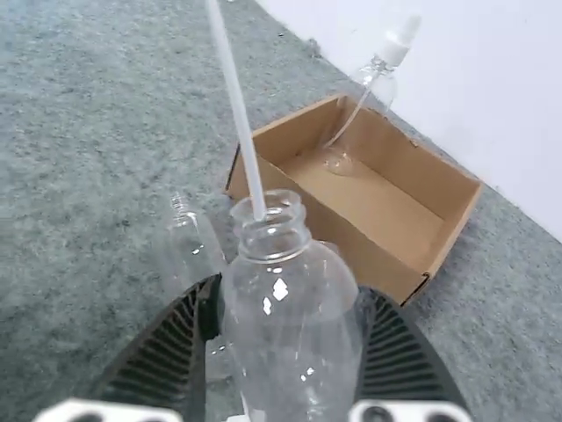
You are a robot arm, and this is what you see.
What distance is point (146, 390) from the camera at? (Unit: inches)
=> approx. 3.2 inches
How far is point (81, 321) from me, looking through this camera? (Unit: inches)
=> approx. 7.8 inches
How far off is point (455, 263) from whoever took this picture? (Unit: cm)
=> approx. 33.0 centimetres
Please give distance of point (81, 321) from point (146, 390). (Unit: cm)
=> approx. 14.0 centimetres
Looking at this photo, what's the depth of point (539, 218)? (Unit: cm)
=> approx. 41.8 centimetres
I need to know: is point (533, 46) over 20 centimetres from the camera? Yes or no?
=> yes
